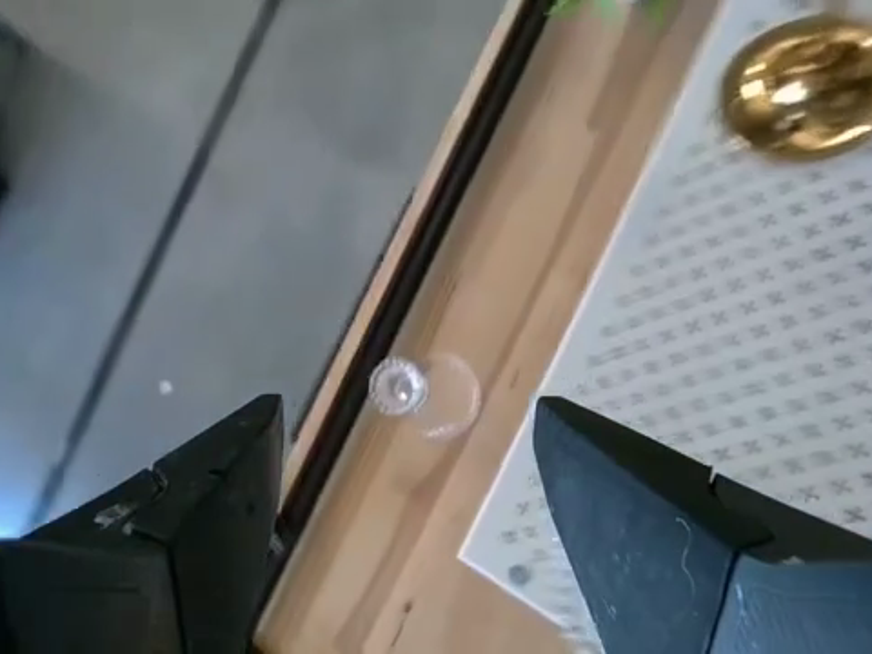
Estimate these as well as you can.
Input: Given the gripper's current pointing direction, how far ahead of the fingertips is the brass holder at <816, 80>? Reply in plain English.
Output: Still 17.7 centimeters.
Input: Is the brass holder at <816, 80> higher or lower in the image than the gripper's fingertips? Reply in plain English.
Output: The brass holder at <816, 80> is higher in the image.
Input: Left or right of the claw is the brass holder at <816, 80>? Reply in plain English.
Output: From what I can see, right.
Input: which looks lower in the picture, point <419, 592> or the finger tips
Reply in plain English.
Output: In the picture, point <419, 592> appears lower than the finger tips.
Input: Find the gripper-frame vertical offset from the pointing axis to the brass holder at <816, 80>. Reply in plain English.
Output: 7.2 centimeters up.
